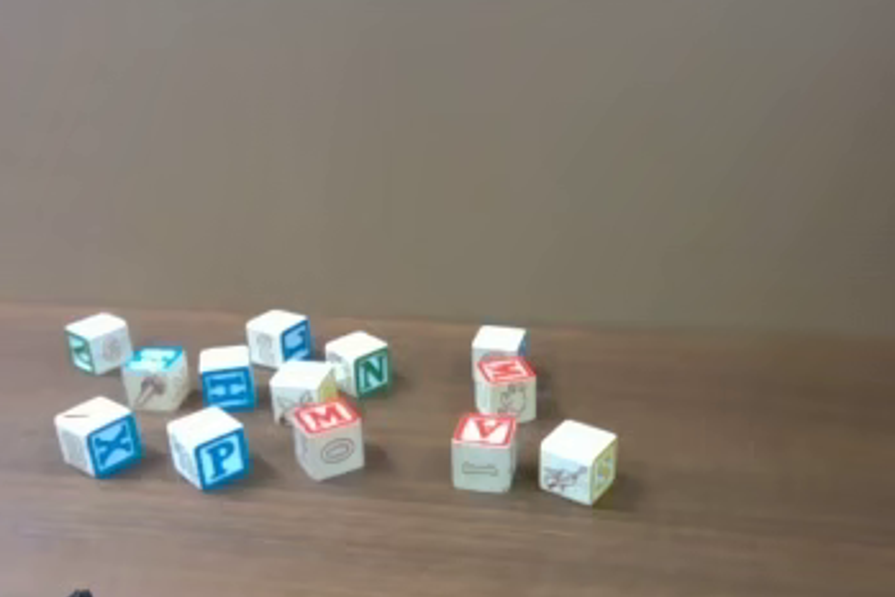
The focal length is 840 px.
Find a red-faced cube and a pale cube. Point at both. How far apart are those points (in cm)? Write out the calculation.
Red-faced cube: pixel (324, 421), depth ≈ 44.7 cm
Pale cube: pixel (580, 447), depth ≈ 42.8 cm
Difference across the image ≈ 13.6 cm
Depth difference = 44.7 − 42.8 = 1.9 cm
Straight-line distance = √(difference across the image² + depth difference²) = √(13.6² + 1.9²) = 13.7 cm
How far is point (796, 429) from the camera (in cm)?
49.8
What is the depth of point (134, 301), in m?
0.67
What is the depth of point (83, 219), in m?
0.64
